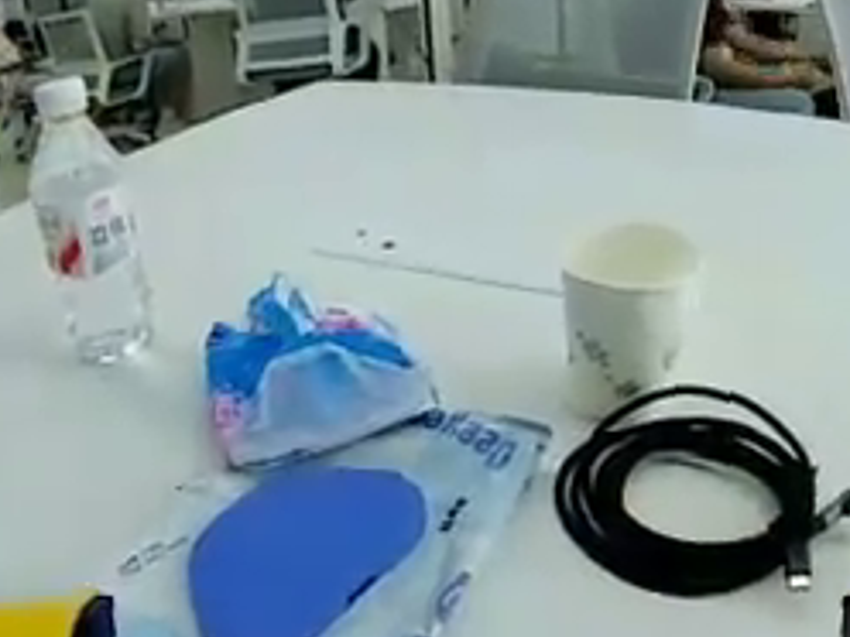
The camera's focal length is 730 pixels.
Operator: To pick up the cup at (632,275), how wide is it across?
Robot: 6.1 centimetres
Operator: How far does the cup at (632,275) extend at its longest?
Robot: 8.8 centimetres
Operator: please estimate depth for the blue tissue pack at (289,590)
Robot: 25.9 centimetres
